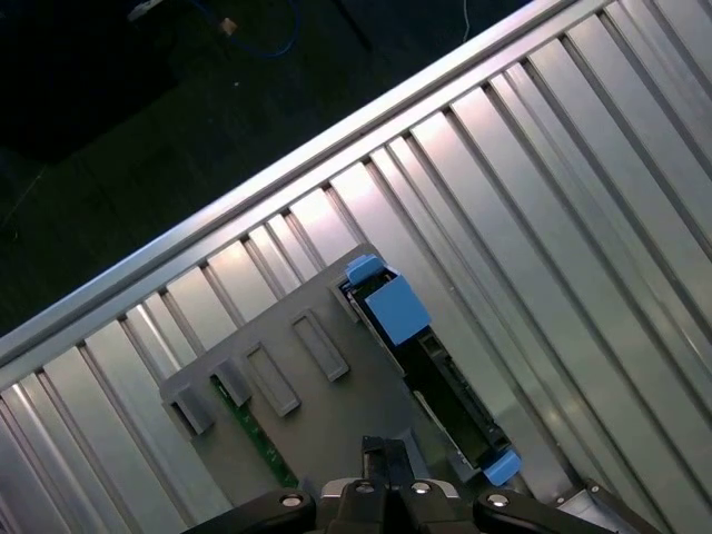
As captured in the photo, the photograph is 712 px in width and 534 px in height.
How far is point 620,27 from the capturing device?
0.370 meters

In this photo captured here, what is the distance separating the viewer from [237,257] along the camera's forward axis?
0.360 m

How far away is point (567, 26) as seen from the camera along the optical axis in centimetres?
37.1

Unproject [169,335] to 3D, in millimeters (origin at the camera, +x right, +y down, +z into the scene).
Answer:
(-152, 51, 355)

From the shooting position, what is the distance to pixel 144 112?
3.973 feet

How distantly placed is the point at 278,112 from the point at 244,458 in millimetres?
1059

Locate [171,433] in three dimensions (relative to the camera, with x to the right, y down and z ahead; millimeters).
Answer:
(-148, 129, 350)

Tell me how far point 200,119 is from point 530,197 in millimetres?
1088

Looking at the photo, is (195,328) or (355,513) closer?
(355,513)

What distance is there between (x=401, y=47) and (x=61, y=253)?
1.100m

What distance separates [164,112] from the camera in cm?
121.2

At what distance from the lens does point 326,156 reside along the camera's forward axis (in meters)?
0.367

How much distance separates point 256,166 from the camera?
3.955 feet

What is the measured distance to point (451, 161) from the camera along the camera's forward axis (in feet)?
1.196

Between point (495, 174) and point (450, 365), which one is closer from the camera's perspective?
point (450, 365)

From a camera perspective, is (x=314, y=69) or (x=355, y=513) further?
(x=314, y=69)

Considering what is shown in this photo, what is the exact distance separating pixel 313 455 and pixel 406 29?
122.7 centimetres

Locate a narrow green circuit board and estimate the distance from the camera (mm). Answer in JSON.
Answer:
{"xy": [265, 451], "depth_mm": 326}
